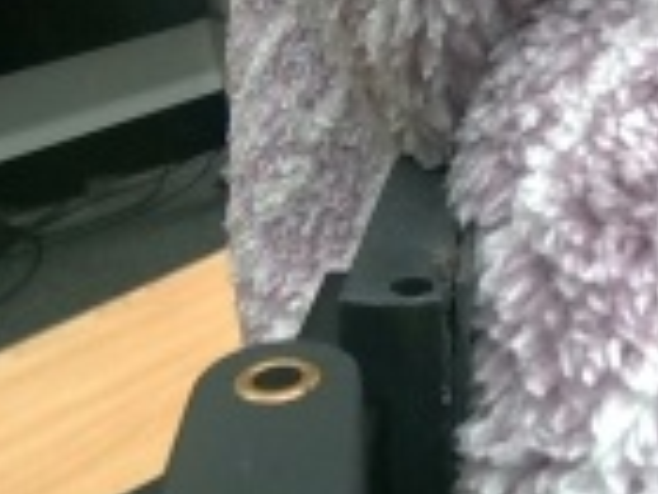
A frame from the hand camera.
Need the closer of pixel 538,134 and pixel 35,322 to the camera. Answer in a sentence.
Out of pixel 538,134 and pixel 35,322, closest to the camera is pixel 538,134.
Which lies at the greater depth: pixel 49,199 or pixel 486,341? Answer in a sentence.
As for pixel 49,199 and pixel 486,341, the farther away is pixel 49,199.
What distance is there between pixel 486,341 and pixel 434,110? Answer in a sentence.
The actual distance between pixel 486,341 and pixel 434,110 is close to 2.3 cm.
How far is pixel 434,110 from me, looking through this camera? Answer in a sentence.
The estimated depth of pixel 434,110 from the camera is 9.1 cm.
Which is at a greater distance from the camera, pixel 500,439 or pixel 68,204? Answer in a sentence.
Of pixel 500,439 and pixel 68,204, the one sitting further away is pixel 68,204.
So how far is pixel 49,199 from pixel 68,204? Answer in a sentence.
The 3D distance between pixel 49,199 and pixel 68,204 comes to 4.6 cm.
